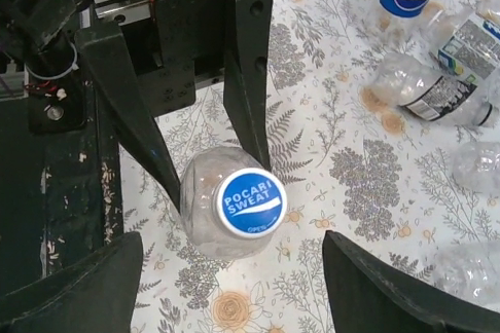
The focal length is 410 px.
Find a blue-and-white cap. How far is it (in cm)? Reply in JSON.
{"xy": [252, 204], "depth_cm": 16.2}
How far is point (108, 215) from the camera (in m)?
0.475
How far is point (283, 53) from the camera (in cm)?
55.1
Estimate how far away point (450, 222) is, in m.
0.476
